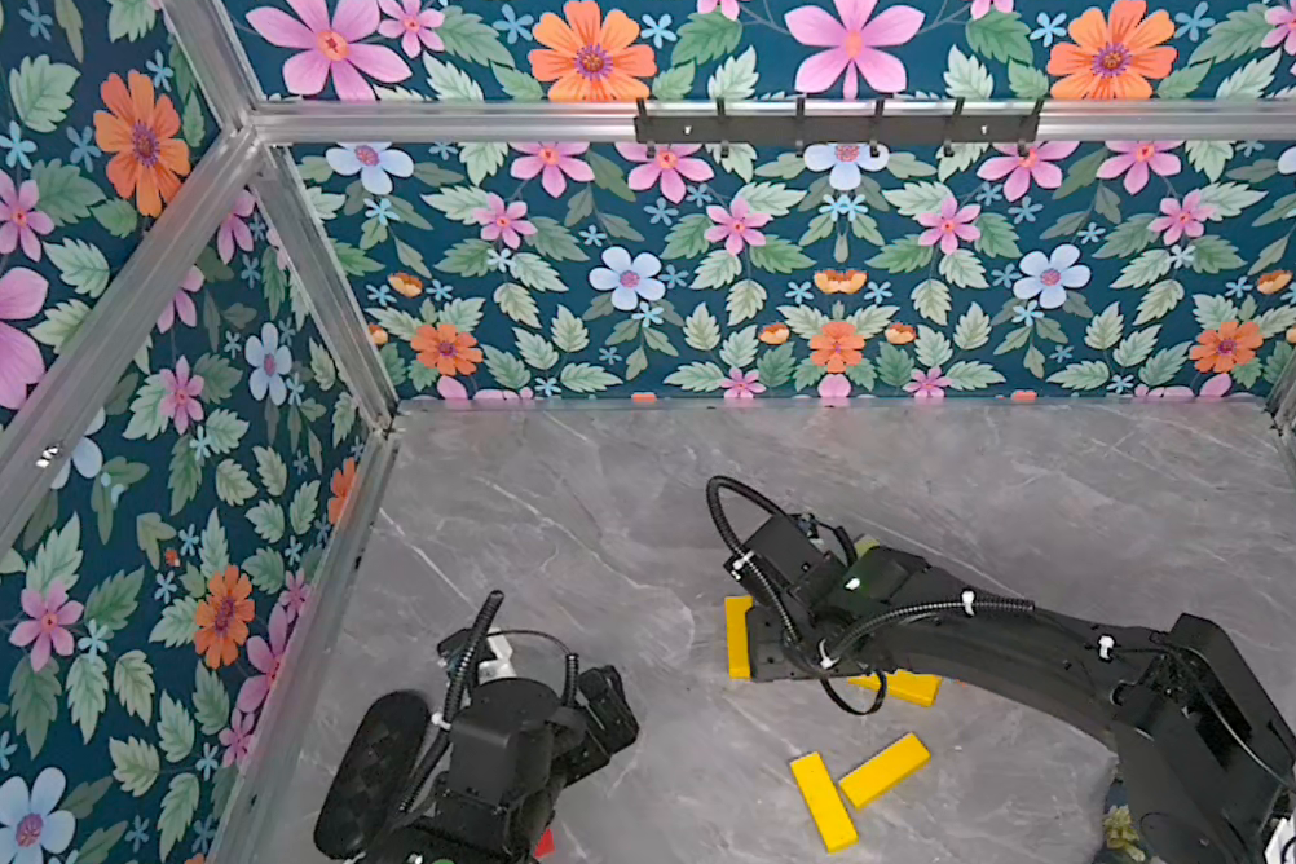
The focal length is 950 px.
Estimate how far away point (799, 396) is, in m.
1.256
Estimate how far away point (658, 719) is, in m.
0.956
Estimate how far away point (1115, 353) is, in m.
1.214
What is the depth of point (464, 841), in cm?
61.1
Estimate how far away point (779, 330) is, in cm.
117.6
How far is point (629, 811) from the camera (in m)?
0.905
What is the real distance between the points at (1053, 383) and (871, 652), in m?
0.701
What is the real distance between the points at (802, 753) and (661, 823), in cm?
14.9
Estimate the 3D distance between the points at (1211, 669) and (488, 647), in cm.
51.3
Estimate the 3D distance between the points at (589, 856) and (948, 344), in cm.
72.8
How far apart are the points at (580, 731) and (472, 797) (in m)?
0.129
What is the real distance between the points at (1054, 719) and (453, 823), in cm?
38.5
